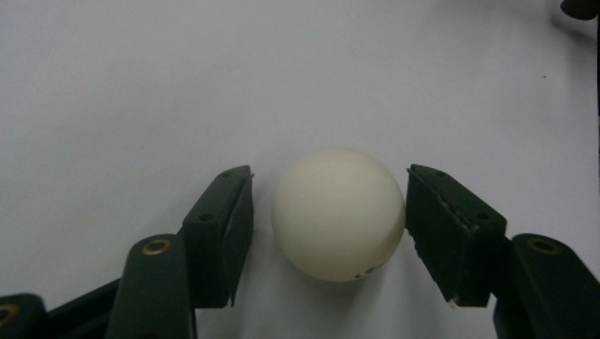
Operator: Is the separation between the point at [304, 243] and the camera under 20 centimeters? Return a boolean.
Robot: true
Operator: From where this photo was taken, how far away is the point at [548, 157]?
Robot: around 16 centimeters
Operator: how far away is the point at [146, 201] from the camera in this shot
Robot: around 11 centimeters
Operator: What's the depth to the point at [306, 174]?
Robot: around 8 centimeters
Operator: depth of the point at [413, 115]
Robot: around 16 centimeters
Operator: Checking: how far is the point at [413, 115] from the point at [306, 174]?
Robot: around 10 centimeters
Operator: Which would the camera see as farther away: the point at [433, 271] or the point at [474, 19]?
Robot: the point at [474, 19]
